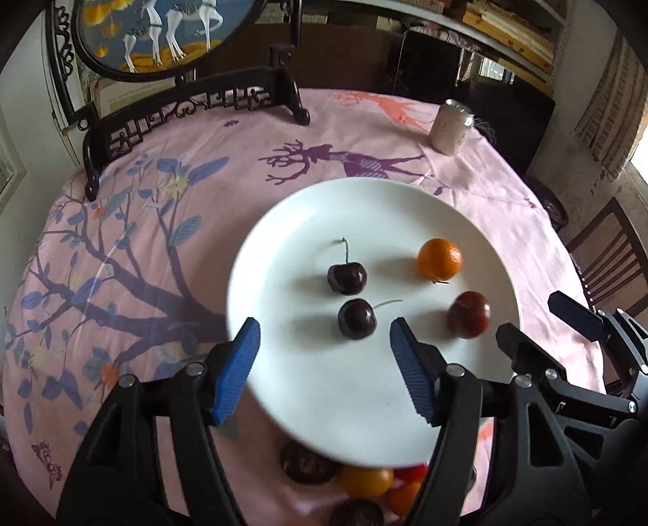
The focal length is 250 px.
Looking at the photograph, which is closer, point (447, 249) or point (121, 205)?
point (447, 249)

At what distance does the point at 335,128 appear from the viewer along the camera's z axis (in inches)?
14.60

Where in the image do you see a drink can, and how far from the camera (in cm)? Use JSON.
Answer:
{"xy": [450, 127], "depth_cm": 33.1}

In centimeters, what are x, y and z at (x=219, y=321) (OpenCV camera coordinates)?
(-8.4, 5.2, 18.4)

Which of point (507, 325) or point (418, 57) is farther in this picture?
point (418, 57)

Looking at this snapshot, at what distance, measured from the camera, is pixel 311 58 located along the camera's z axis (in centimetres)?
77.3

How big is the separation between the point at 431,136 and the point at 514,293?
31.0 cm

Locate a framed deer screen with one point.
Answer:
[170, 36]

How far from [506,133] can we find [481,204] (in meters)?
1.439

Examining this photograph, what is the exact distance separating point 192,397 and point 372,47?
3.729 ft

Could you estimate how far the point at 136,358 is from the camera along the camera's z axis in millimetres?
154

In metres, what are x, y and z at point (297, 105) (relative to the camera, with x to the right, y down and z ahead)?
(-0.044, -0.254, 0.362)

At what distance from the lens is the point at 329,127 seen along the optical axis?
1.217 feet

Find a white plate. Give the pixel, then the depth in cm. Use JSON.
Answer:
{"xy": [307, 404], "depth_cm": 14.7}

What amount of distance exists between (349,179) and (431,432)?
238 mm

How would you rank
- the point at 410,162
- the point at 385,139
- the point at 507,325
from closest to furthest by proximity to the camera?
the point at 507,325 → the point at 410,162 → the point at 385,139

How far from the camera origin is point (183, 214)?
0.786 feet

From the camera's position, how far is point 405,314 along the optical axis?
199 millimetres

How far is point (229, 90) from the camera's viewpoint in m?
0.325

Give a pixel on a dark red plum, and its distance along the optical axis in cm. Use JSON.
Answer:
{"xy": [468, 314], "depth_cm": 17.0}

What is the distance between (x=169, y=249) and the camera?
0.215 meters
